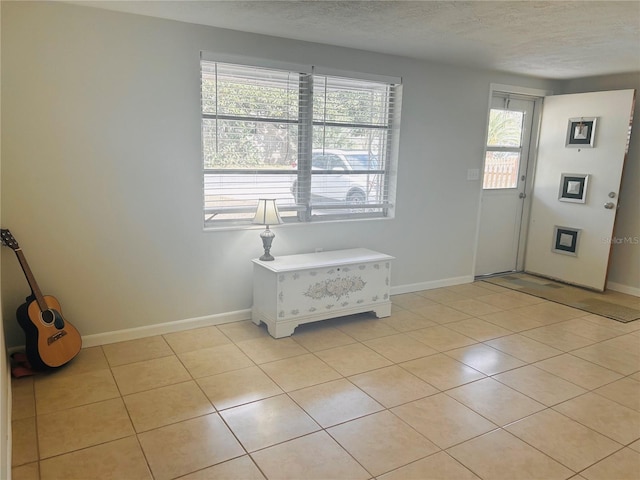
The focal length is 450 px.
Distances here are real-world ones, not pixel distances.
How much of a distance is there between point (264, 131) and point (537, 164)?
11.2 feet

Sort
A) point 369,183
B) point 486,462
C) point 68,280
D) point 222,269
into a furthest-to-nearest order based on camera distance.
point 369,183, point 222,269, point 68,280, point 486,462

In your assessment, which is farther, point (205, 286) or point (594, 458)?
point (205, 286)

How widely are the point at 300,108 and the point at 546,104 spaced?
3.09 metres

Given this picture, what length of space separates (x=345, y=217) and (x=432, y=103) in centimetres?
139

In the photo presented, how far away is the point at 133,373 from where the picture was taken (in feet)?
9.17

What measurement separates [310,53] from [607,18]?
2.01m

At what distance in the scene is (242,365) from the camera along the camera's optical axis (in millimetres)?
2939

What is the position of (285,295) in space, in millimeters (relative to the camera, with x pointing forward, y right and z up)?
(3346, -255, -409)

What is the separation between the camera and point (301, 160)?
3.78 m

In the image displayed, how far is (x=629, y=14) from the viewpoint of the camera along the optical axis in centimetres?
262

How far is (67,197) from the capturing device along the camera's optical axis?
2.92 m

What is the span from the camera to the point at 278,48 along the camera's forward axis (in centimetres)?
346

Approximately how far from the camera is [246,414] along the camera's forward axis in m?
2.40

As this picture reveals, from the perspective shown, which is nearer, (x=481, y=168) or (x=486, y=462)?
(x=486, y=462)

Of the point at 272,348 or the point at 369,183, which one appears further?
the point at 369,183

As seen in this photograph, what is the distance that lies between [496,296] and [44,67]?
4.21m

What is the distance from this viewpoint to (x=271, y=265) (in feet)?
11.1

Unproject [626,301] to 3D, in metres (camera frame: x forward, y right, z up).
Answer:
(4.52, 3.05, -0.61)

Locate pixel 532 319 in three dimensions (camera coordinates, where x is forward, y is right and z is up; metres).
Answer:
(3.95, 1.85, -0.69)

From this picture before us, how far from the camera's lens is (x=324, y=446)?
2.16 m

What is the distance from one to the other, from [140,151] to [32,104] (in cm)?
66

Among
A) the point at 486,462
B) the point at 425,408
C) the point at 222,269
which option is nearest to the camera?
the point at 486,462
